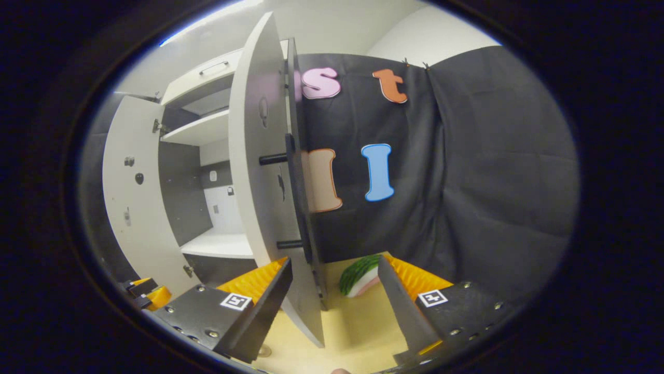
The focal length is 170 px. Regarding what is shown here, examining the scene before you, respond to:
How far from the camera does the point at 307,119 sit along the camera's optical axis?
2.268 feet

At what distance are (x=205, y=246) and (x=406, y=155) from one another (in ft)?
3.163

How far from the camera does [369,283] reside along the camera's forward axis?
20.68 inches

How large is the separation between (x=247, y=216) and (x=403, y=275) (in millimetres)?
137

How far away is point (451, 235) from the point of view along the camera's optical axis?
72.6cm

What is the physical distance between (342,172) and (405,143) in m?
0.356

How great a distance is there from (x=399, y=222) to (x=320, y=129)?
63.7cm

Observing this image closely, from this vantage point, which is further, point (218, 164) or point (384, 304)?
point (218, 164)

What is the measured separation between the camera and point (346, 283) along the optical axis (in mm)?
574

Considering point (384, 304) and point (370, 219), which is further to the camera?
point (370, 219)

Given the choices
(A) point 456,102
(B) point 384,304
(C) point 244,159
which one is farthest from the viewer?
(A) point 456,102

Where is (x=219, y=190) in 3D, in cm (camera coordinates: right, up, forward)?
(-51.8, 0.4, 63.0)

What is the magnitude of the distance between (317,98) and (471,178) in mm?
862

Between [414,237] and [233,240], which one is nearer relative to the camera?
[233,240]

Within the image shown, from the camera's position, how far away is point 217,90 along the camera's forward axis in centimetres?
40.6

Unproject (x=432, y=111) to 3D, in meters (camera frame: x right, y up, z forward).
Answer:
(0.534, 0.480, 0.675)

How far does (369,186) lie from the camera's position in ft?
2.457

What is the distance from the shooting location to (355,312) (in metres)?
0.450

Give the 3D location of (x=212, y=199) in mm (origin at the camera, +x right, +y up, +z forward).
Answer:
(-565, -43, 630)

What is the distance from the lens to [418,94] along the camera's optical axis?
2.205 feet

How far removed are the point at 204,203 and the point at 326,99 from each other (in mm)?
811

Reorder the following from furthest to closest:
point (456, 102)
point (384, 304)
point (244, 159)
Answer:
point (456, 102) → point (384, 304) → point (244, 159)

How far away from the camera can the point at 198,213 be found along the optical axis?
1.848 ft
